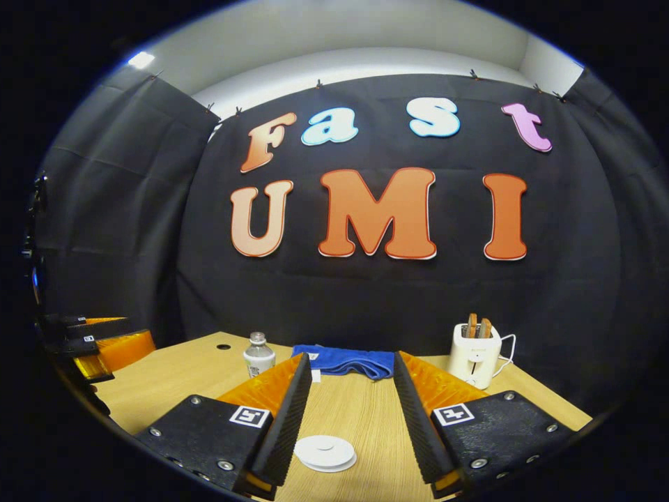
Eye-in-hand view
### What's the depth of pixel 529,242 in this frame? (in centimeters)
45.8

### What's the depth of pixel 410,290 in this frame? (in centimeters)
59.9

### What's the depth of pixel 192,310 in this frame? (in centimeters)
89.1

